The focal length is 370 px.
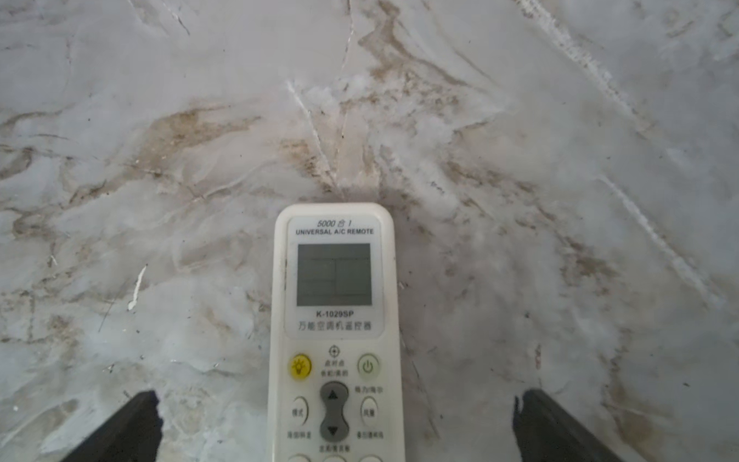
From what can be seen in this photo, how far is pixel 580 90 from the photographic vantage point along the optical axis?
19.2 cm

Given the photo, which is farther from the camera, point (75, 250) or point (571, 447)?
point (75, 250)

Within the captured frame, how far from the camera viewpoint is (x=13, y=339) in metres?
0.156

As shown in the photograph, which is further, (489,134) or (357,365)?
(489,134)

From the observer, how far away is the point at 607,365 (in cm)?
16.8

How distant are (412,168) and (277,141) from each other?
0.223 ft

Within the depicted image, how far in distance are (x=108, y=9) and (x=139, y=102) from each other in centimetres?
6.2

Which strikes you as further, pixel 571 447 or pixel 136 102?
pixel 136 102

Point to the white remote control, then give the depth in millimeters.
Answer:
(335, 308), 149 millimeters

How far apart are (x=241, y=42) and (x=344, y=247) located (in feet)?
0.404

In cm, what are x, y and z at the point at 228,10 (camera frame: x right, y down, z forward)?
(-8.0, -11.6, 19.2)

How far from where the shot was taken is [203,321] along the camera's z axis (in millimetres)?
163

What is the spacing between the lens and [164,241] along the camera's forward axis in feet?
0.549

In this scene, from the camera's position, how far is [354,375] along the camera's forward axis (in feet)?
0.479

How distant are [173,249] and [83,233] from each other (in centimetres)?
4.5

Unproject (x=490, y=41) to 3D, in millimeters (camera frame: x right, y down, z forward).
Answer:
(63, -95, 196)

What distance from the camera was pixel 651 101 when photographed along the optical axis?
19.3 centimetres

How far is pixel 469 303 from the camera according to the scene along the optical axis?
0.170 m
